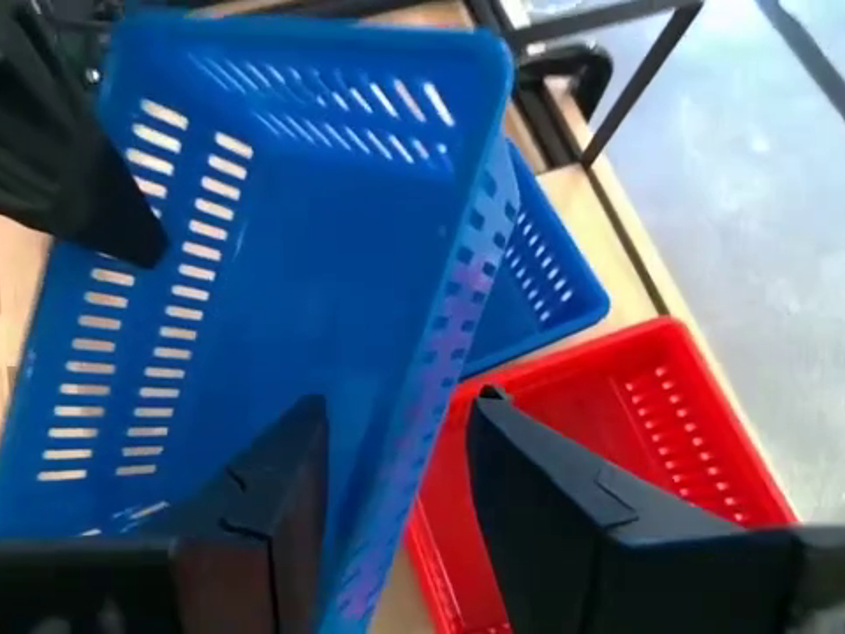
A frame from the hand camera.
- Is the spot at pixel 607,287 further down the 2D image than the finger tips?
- no
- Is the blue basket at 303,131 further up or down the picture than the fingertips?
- up
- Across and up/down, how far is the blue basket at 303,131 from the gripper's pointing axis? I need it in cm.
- 2.4 centimeters left; 4.8 centimeters up
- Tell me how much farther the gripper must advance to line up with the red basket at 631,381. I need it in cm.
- approximately 17.8 centimeters
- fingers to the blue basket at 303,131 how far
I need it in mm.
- approximately 105 millimeters
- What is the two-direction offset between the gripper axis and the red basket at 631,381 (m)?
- 0.141 meters right; 0.082 meters down
